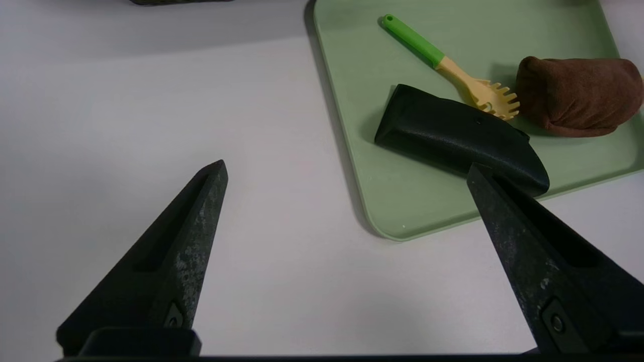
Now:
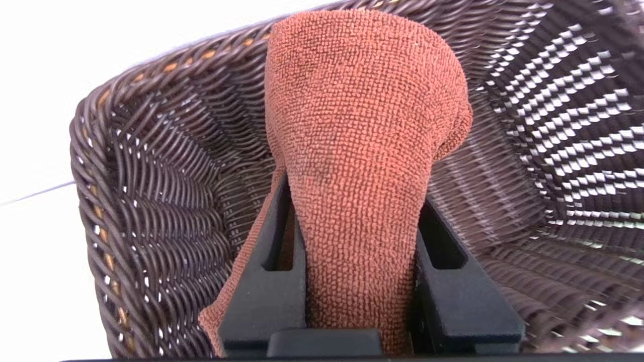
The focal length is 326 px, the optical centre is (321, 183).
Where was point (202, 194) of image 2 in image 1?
out of view
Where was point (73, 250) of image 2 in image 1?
out of view
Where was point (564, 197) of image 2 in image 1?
out of view
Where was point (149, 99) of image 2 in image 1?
out of view
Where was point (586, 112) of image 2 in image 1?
out of view
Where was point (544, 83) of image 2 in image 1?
out of view
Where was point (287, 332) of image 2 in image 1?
on the gripper
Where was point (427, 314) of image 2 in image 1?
on the gripper
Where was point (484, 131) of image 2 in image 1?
out of view
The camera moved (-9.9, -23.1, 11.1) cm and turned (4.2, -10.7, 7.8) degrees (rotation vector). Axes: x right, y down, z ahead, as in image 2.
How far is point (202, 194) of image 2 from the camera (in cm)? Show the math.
Same point in image 1: out of view, so can't triangulate
Depth by eye ~ 22.4 cm
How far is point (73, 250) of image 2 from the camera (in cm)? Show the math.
Same point in image 1: out of view, so can't triangulate
Depth by eye ~ 24.2 cm
